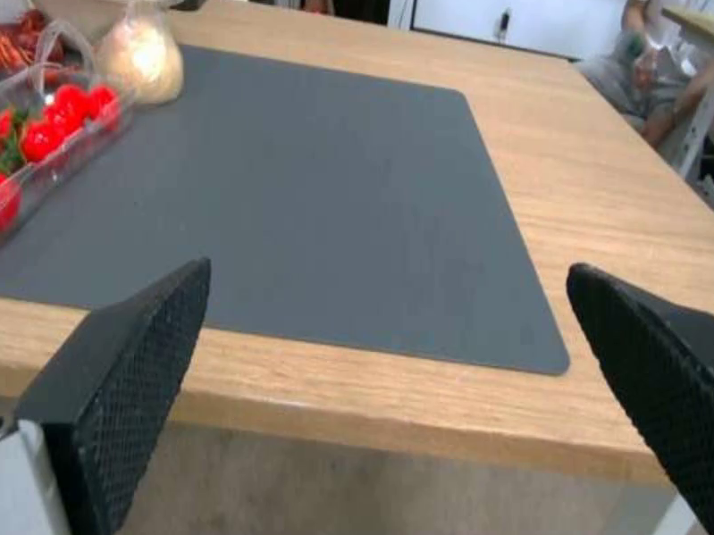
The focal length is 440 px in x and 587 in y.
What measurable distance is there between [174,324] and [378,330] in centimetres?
17.5

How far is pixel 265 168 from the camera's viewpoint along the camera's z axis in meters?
0.373

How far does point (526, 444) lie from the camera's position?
228 mm

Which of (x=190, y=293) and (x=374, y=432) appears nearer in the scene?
(x=190, y=293)

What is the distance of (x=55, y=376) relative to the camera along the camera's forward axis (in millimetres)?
72

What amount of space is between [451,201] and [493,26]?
104.69 inches

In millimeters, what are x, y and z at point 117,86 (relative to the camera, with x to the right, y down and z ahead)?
(-218, -124, 386)

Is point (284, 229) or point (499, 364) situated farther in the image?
point (284, 229)

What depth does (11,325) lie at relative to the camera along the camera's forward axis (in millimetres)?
230

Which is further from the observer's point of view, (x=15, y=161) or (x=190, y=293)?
(x=15, y=161)

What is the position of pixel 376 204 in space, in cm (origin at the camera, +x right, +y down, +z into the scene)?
(1.6, -3.9, 35.7)

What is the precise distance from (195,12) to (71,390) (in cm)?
69.9

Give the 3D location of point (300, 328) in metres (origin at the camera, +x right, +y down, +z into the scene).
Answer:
(-0.033, 0.027, 0.255)

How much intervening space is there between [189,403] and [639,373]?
0.642ft

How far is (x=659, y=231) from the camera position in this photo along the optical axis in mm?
389

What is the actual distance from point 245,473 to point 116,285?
0.801m

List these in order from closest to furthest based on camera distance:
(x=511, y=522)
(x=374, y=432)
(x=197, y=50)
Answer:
(x=374, y=432) < (x=197, y=50) < (x=511, y=522)

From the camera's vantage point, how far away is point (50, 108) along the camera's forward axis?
0.335 m

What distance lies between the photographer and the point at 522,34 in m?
2.698

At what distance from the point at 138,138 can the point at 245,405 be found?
0.251 meters

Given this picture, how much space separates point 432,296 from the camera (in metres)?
0.290

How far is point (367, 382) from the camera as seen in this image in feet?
0.774

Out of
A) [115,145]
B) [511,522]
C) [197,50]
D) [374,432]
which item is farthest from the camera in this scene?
[511,522]
